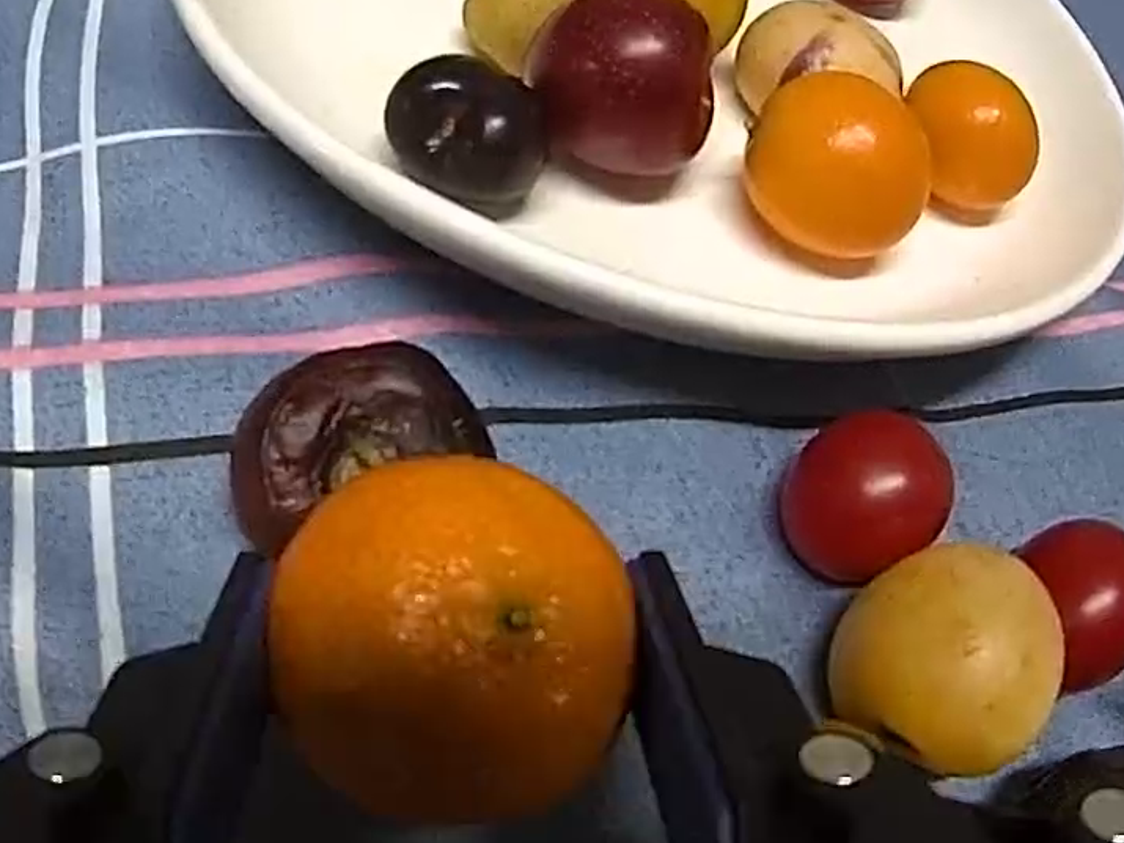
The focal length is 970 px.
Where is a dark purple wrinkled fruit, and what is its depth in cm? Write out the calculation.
Location: (346, 412)
Edges: (231, 483), (456, 382)
Size in the image = √((456 - 231)² + (483 - 382)²) = 247 px
Physical size ≈ 3.8 cm
Depth = focal length · physical size / size in the image = 970 · 3.8 / 247 = 14.9 cm
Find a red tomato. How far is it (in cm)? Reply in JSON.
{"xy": [870, 483], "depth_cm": 14.6}
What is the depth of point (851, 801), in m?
0.068
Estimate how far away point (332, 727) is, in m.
0.098
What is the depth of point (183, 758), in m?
0.078
